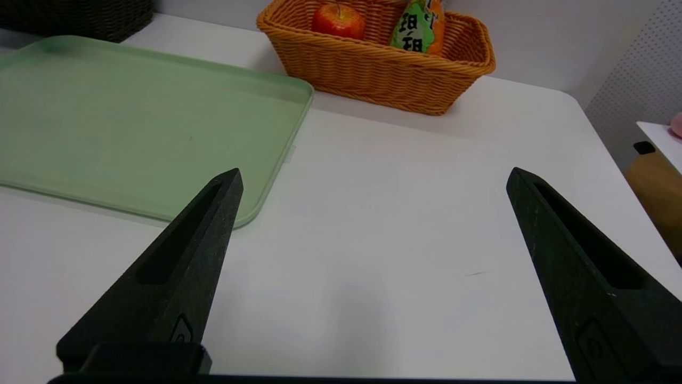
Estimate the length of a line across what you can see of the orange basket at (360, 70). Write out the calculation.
True span ≈ 26.9 cm
Opposite edges: (258, 25), (487, 73)
Span in pixels = sqrt((487 - 258)^2 + (73 - 25)^2) = 234 px
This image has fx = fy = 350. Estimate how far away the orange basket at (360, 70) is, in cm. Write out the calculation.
Depth = focal length * true span / span in pixels = 350 * 26.9 / 234 = 40.2 cm
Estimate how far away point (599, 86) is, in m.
0.587
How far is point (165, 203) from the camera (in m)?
0.301
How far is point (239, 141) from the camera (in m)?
0.377
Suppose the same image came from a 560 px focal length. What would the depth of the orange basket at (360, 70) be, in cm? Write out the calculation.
Depth = focal length * true span / span in pixels = 560 * 26.9 / 234 = 64.4 cm
